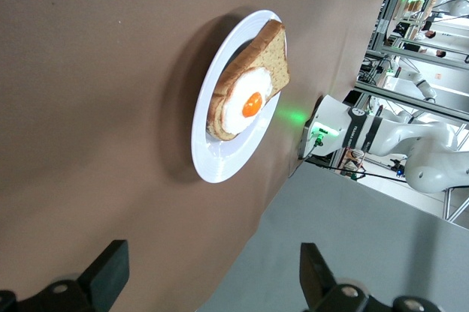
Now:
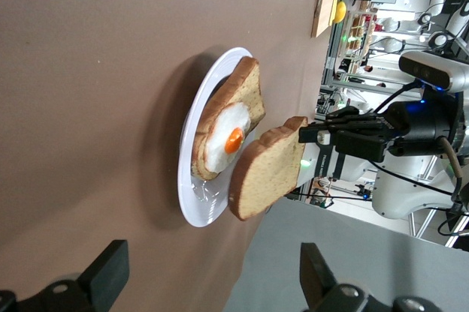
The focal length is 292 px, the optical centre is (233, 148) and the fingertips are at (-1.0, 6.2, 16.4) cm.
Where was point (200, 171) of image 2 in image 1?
[217, 131]
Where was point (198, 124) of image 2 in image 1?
[216, 86]
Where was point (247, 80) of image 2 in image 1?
[271, 45]
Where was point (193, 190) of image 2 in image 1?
[208, 148]
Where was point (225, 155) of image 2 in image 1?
[242, 118]
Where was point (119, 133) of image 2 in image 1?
[138, 90]
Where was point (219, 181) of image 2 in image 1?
[237, 142]
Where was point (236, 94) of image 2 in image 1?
[258, 58]
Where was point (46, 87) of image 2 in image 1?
[70, 45]
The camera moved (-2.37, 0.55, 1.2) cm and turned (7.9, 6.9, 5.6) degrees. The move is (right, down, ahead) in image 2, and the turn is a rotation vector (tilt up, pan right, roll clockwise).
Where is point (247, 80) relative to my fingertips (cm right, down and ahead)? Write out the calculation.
Same point in image 1: (271, 45)
Lens distortion: small
Without the rotation = (271, 45) rotated by (-7.9, -6.9, -5.6) degrees = (227, 88)
Parallax in x = 227 - 247 = -20 px
Pixels from centre = 227 - 233 = -6 px
Depth = (focal length * move right - pixels from centre * move ahead) / parallax = (292 * (-2.37) - (-6) * 1.2) / (-20) = (-692.04 - (-7.2)) / (-20) = -684.84 / (-20) = 34.2 cm
Right of the camera = (x - centre x) * depth / focal length = (247 - 233) * 34.2 / 292 = 1.6 cm
Down from the camera = (y - centre y) * depth / focal length = (80 - 148) * 34.2 / 292 = -8.0 cm
Offset = (right, down, depth) - fingertips = (1.6, -8.0, 34.2) - (-1.0, 6.2, 16.4) = (2.6, -14.2, 17.8) cm
Between the fingers? no
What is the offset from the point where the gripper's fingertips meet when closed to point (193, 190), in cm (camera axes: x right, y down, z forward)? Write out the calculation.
Same point in image 1: (208, 148)
Lens distortion: small
Without the rotation = (208, 148) rotated by (-7.9, -6.9, -5.6) degrees = (174, 193)
Parallax in x = 174 - 193 = -19 px
Pixels from centre = 174 - 233 = -59 px
Depth = (focal length * move right - pixels from centre * move ahead) / parallax = (292 * (-2.37) - (-59) * 1.2) / (-19) = (-692.04 - (-70.8)) / (-19) = -621.24 / (-19) = 32.7 cm
Right of the camera = (x - centre x) * depth / focal length = (193 - 233) * 32.7 / 292 = -4.5 cm
Down from the camera = (y - centre y) * depth / focal length = (190 - 148) * 32.7 / 292 = 4.7 cm
Offset = (right, down, depth) - fingertips = (-4.5, 4.7, 32.7) - (-1.0, 6.2, 16.4) = (-3.5, -1.5, 16.3) cm
Between the fingers? no
